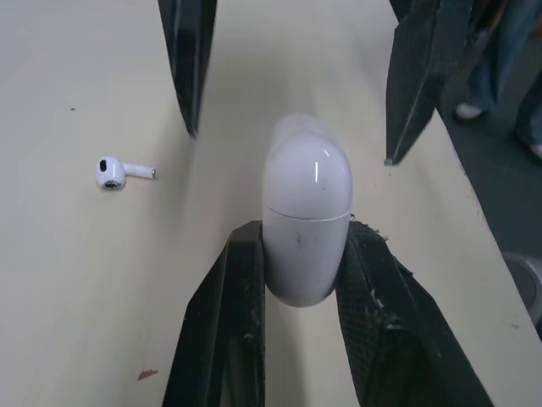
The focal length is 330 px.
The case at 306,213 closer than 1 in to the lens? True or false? False
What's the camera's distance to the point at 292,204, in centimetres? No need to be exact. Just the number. 7
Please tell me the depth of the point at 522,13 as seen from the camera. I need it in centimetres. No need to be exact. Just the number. 108
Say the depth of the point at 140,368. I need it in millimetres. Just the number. 120
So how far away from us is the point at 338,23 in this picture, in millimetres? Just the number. 345
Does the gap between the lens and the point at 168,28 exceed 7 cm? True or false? True
